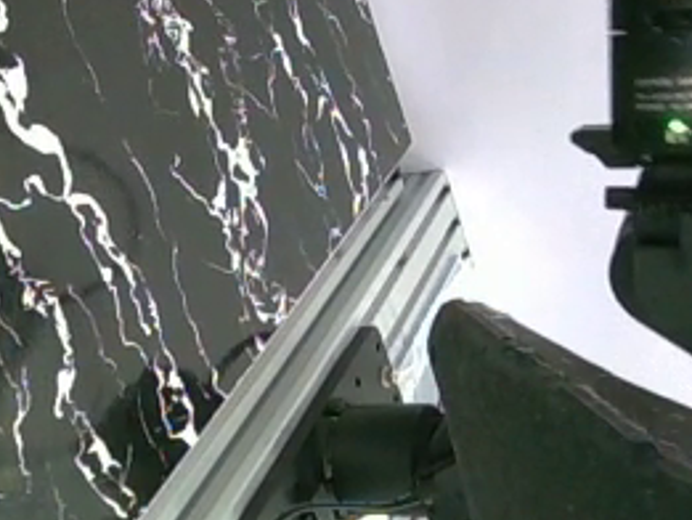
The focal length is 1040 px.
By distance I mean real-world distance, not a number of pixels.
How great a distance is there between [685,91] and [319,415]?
10.99 inches

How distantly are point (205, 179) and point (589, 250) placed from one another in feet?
1.355

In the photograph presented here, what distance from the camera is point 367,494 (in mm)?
591

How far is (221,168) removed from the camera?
566 mm

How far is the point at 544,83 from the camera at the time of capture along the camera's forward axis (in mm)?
797

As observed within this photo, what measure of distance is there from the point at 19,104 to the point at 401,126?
16.53 inches

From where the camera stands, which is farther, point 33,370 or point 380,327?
point 380,327

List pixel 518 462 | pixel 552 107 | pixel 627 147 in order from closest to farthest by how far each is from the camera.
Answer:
pixel 518 462 < pixel 627 147 < pixel 552 107

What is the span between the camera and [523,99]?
0.809 m

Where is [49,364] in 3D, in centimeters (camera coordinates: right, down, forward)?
(-12.4, 4.4, 42.5)

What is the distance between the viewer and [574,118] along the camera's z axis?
2.646ft

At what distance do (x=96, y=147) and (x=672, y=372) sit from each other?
1.957 ft

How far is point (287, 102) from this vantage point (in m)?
0.642

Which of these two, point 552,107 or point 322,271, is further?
point 552,107

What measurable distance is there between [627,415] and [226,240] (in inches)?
18.40

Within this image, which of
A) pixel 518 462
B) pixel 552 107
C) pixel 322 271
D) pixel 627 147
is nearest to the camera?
pixel 518 462

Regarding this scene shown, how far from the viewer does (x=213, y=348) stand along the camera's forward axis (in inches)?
21.20

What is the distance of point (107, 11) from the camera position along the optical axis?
1.596 ft

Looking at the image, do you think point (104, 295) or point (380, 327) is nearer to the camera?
point (104, 295)

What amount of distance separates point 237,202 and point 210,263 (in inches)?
1.88

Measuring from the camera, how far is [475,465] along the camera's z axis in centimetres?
13.9

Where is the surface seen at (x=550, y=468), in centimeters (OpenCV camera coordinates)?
(2.1, 2.2, 11.6)

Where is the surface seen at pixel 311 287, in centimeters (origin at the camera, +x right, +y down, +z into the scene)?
(-2.3, 1.7, 64.6)
